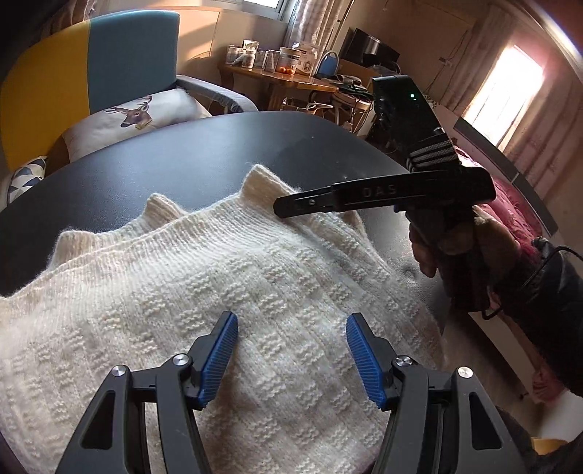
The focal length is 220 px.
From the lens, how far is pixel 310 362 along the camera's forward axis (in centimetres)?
12.8

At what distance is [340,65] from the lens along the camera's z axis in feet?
4.755

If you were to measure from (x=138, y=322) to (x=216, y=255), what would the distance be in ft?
0.246

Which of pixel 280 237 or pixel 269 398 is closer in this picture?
pixel 269 398

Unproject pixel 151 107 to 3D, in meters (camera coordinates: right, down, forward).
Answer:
(-0.443, -0.466, 0.490)

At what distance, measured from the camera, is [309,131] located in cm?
45.7

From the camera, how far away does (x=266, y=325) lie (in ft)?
0.447

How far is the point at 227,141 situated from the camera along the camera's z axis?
338 millimetres

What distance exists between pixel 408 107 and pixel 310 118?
517 millimetres

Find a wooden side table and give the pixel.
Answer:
(292, 78)

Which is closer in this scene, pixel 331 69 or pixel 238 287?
pixel 238 287

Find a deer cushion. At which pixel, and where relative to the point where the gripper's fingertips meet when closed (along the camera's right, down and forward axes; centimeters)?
(138, 113), offset (-46.8, -46.7, 33.2)

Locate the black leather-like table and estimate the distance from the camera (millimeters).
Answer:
(189, 156), 286 millimeters

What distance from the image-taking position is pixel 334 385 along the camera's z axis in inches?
4.80

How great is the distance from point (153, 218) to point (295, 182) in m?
0.203

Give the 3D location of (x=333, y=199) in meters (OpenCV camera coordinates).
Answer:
(0.028, -0.037, 0.147)

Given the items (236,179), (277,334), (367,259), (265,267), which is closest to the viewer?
(277,334)

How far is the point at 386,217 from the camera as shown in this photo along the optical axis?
12.60 inches

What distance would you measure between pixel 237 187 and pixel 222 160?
6.8cm

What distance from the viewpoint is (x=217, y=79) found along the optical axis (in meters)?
0.945

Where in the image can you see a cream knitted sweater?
(204, 291)
